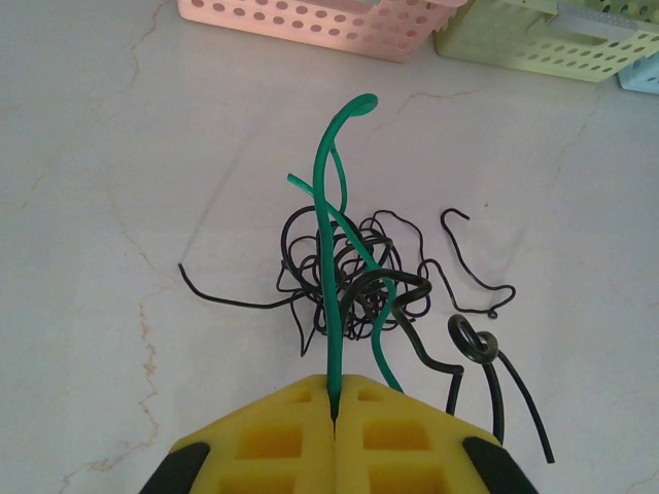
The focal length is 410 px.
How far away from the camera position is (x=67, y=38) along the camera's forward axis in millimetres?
283

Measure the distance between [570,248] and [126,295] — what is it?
14.21 inches

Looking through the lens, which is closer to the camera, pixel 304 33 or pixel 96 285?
pixel 96 285

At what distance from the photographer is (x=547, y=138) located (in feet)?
1.253

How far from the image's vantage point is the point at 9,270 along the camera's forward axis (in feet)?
0.794

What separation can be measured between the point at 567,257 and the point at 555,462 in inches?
6.59

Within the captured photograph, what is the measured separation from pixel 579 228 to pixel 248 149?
0.301 meters

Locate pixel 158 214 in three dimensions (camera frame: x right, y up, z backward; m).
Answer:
(-0.116, 0.021, -0.272)

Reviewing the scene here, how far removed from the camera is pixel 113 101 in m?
0.282

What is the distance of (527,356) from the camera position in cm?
32.2

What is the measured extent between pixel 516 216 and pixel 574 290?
0.267 feet

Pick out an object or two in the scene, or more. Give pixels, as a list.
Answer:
- green cable [330, 258]

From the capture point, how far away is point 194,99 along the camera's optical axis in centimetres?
29.8

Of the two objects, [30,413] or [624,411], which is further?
[624,411]

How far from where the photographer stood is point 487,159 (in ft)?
1.171

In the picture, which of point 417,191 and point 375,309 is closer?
point 375,309

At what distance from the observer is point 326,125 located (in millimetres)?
322

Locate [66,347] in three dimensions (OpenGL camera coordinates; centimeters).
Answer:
(-15.8, -6.1, -24.1)
